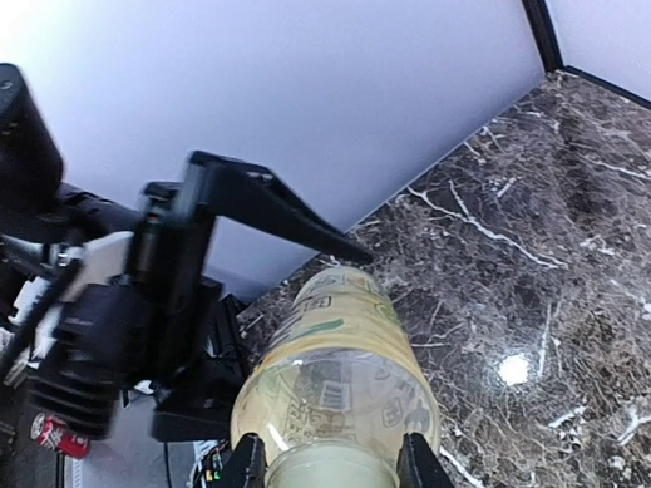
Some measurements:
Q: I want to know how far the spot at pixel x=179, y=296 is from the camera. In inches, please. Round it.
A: roughly 7 in
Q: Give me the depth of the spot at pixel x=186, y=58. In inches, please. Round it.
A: roughly 20 in
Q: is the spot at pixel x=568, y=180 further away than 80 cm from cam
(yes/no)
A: no
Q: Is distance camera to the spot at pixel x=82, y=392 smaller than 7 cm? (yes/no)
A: no
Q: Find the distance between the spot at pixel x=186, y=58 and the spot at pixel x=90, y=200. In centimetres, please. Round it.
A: roughly 37 cm
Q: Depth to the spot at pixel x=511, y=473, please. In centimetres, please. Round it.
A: roughly 35 cm
